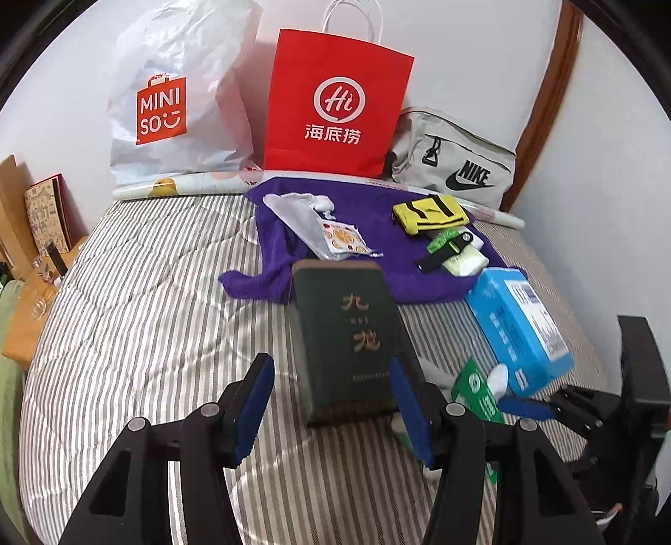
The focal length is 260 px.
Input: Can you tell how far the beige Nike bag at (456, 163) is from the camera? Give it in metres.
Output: 0.459 m
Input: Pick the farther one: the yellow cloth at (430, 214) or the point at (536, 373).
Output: the yellow cloth at (430, 214)
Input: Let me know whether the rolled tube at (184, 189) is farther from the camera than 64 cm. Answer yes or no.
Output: no
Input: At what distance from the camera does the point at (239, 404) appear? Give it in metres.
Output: 0.078 m
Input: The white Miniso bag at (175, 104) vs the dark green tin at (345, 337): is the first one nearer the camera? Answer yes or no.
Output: no
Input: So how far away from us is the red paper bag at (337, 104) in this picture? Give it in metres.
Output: 0.370 m
